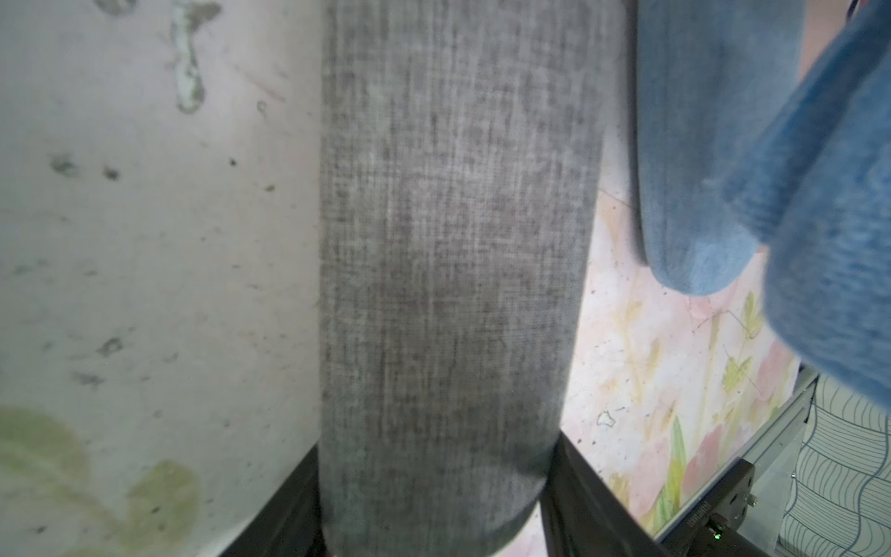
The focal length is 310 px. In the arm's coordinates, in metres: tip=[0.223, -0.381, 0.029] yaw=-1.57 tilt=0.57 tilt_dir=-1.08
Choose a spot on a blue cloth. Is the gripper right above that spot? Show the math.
Blue cloth: pixel (716, 51)
Where the gripper would land: (440, 449)
Offset right in the image ≈ 0.090 m
Offset up in the image ≈ 0.113 m
Image right, in the arm's axes = (cos(yaw), sin(yaw)) = (cos(-1.57), sin(-1.57)) = (0.001, -1.000)
Image up, in the arm's axes = (-sin(yaw), cos(yaw)) = (1.000, 0.001)
Move = offset right · image right + offset up · image up = 0.090 · (0.001, -1.000) + 0.113 · (1.000, 0.001) = (0.113, -0.090) m
Target = tip + move = (0.223, -0.381) + (0.113, -0.090) = (0.336, -0.471) m
Distance to move = √(0.113² + (-0.090)²) = 0.144 m
Lined up (within 0.02 m)? 0.144 ≥ 0.02, so no
